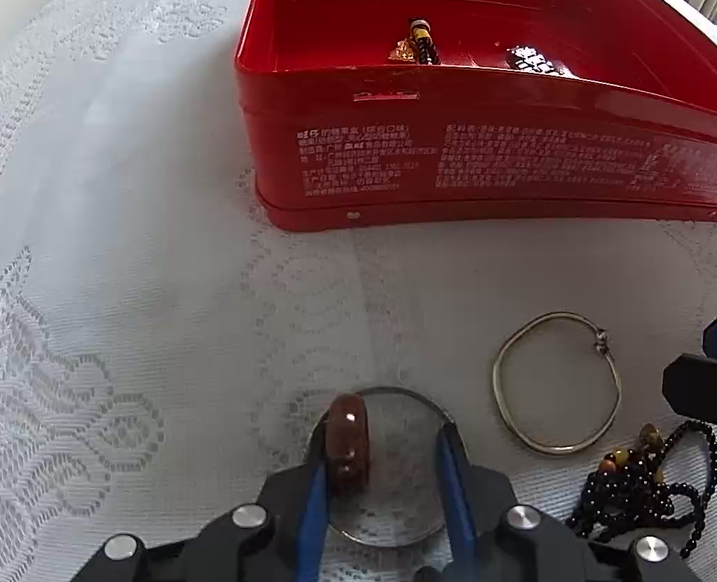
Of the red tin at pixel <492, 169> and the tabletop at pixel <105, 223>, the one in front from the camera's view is the red tin.
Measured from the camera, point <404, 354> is 13.4 centimeters away.
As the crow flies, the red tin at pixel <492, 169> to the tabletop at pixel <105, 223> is 15.7 centimeters.
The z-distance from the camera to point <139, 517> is 10.8 centimeters.
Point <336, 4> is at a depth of 26.0 centimeters.
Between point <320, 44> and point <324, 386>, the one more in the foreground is point <324, 386>.
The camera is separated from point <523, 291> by 14.6 centimeters.
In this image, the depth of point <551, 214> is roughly 16.1 centimeters.
